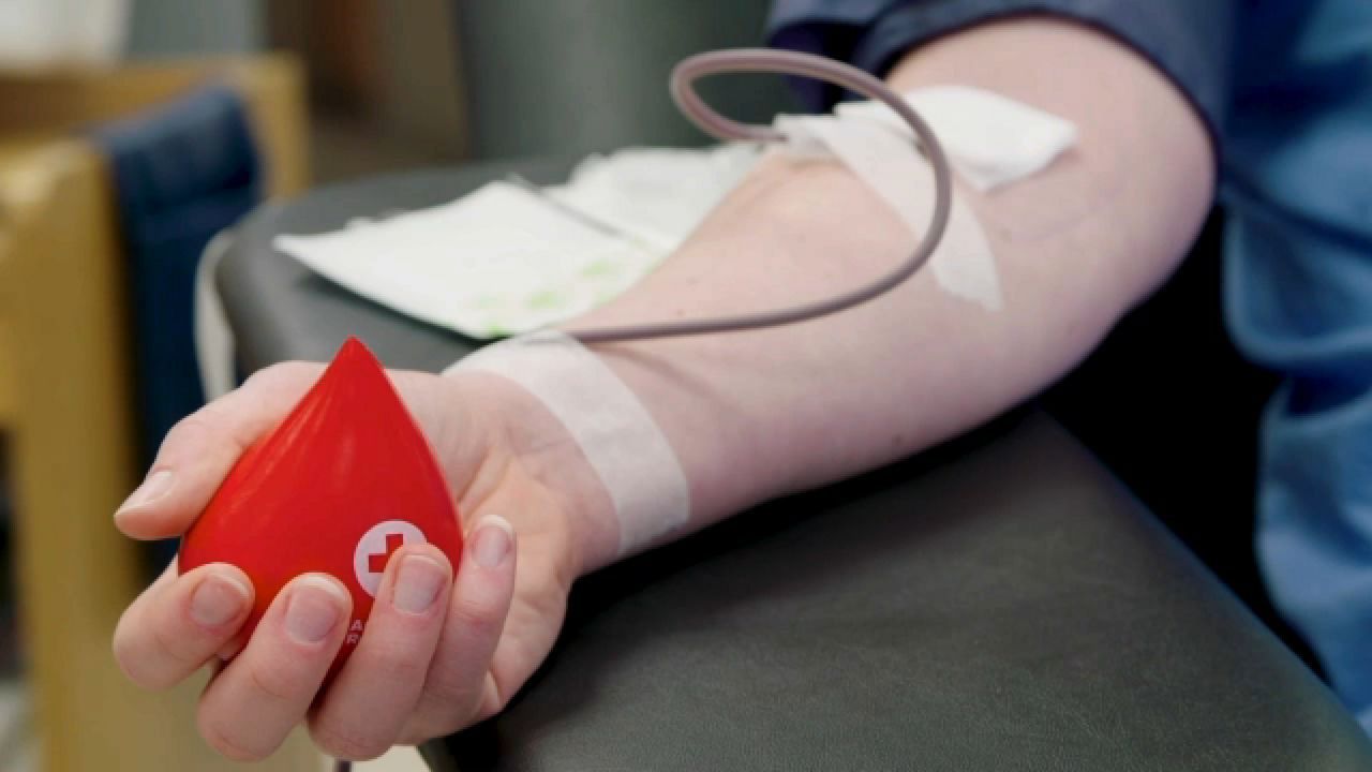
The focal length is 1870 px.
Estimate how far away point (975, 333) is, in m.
0.58
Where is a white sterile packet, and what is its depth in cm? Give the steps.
Position in the image: (478, 262)
Edge pixels: (274, 245), (656, 264)
Apparent span = sqrt((656 - 274)^2 + (264 - 245)^2) = 382 px
Actual span: about 13.4 cm
Distance from the camera = focal length * actual span / apparent span = 1870 * 13.4 / 382 = 65.6 cm
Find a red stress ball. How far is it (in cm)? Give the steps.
Position in the image: (331, 494)
Edge pixels: (182, 569), (411, 418)
Apparent span = sqrt((411 - 182)^2 + (569 - 418)^2) = 274 px
Actual span: about 6.7 cm
Distance from the camera = focal length * actual span / apparent span = 1870 * 6.7 / 274 = 45.7 cm
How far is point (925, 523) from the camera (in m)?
0.55
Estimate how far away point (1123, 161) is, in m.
0.61
